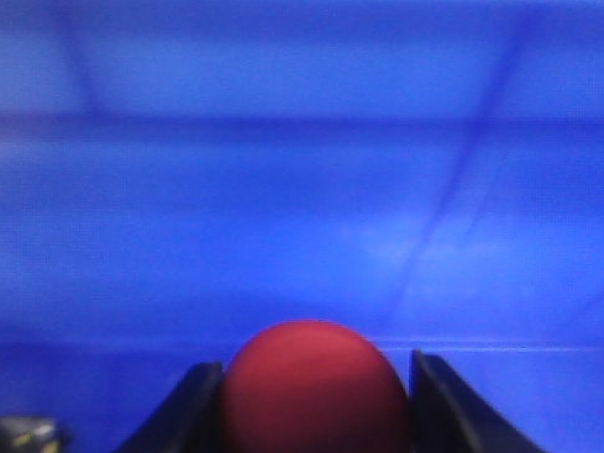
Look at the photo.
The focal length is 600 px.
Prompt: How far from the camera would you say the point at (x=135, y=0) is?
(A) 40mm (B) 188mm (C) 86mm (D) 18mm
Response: (C) 86mm

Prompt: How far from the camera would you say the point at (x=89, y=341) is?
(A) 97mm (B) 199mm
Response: (B) 199mm

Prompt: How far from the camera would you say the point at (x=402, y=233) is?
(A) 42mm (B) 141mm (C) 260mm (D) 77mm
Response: (B) 141mm

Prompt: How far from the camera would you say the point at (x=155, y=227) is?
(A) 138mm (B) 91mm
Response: (A) 138mm

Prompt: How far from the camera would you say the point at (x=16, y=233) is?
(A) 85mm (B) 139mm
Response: (B) 139mm

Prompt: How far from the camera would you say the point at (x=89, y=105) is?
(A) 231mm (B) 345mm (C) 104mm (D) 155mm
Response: (C) 104mm

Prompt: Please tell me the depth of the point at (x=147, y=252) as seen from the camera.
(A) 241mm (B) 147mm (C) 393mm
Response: (B) 147mm

